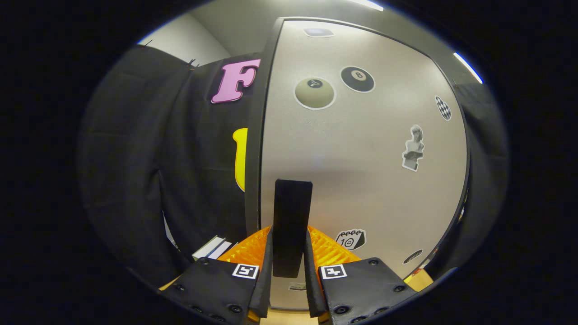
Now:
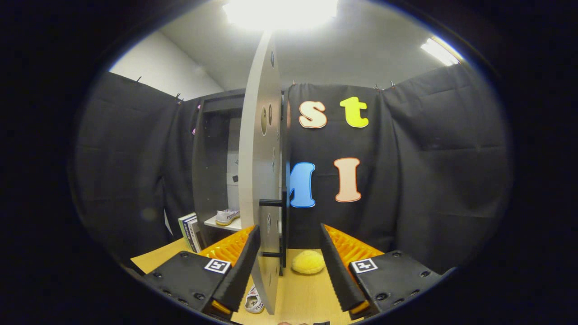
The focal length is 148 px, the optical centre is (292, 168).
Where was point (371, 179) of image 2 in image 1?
hidden
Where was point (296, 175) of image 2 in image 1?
hidden
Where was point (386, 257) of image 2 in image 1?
on the gripper
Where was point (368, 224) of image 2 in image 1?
hidden
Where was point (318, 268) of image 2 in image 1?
hidden
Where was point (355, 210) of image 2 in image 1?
hidden
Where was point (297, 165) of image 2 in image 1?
hidden
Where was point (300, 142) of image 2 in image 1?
hidden
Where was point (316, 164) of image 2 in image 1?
hidden
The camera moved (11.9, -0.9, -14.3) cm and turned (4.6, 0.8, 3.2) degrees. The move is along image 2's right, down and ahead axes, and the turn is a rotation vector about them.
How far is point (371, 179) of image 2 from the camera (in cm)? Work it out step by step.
In image 1: hidden, so can't triangulate
Depth ≈ 80.2 cm
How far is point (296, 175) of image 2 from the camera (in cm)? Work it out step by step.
In image 1: hidden, so can't triangulate
Depth ≈ 86.6 cm
